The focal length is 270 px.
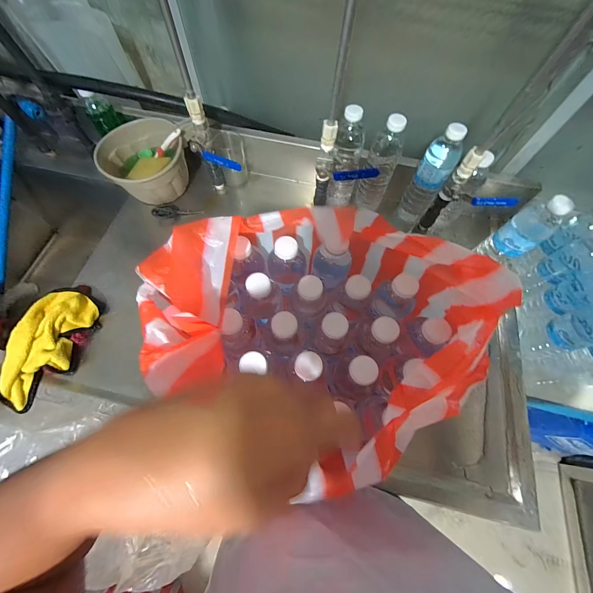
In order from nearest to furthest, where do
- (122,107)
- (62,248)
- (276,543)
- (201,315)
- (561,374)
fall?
(276,543) → (201,315) → (561,374) → (122,107) → (62,248)

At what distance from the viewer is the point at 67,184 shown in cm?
90.4

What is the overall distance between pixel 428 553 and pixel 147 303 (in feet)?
1.150

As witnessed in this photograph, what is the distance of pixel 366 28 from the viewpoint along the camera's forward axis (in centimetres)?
64.0

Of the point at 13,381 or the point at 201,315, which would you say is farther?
the point at 13,381

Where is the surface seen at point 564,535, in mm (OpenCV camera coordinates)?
(1060, 943, 1056)

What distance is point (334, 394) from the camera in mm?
370

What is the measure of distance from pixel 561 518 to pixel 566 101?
59.40 inches

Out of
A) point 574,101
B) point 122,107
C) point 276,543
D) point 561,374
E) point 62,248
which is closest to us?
point 276,543

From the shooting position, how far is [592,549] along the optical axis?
3.315 ft

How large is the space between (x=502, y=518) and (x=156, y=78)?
3.642 ft

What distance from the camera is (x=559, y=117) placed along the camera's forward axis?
471 millimetres

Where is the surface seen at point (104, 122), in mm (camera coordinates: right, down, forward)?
(-421, -381, 586)

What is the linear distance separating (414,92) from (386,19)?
0.170m

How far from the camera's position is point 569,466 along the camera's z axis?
113.9cm

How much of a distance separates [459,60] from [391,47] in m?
0.162

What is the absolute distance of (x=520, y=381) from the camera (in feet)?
1.590

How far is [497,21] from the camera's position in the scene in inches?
21.83

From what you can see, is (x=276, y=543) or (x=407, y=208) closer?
(x=276, y=543)

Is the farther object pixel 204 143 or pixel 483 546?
pixel 483 546

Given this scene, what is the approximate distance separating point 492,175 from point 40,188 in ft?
4.118

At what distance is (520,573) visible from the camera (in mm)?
1021

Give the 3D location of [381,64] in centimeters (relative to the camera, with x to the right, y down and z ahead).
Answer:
(21.7, -59.7, 68.6)
